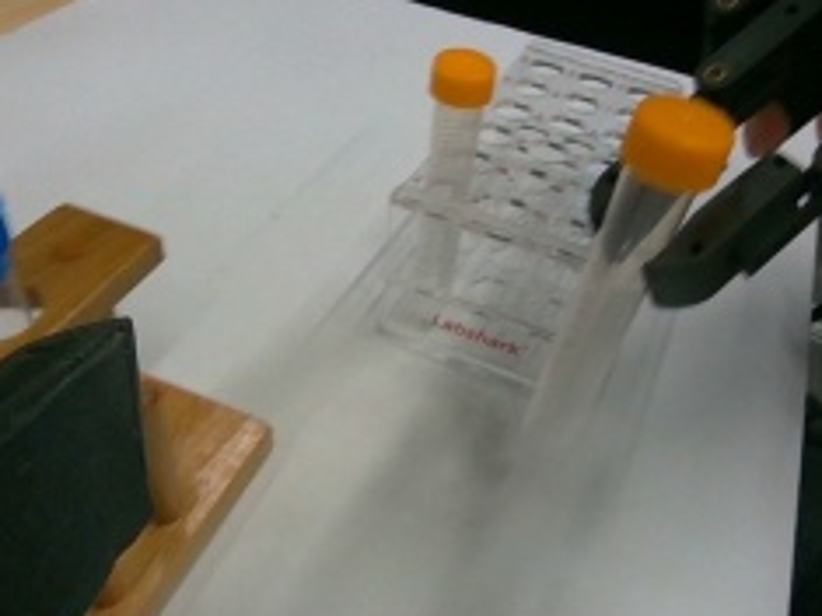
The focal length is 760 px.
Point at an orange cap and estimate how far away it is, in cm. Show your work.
Pixel: (683, 131)
Edges: (632, 128), (725, 159)
Apparent size = sqrt((725 - 632)^2 + (159 - 128)^2) = 98 px
Physical size: about 1.9 cm
Distance from the camera = focal length * physical size / apparent size = 760 * 1.9 / 98 = 14.7 cm
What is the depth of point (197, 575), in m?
0.237
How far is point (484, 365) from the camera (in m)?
0.308
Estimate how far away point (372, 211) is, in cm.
38.3
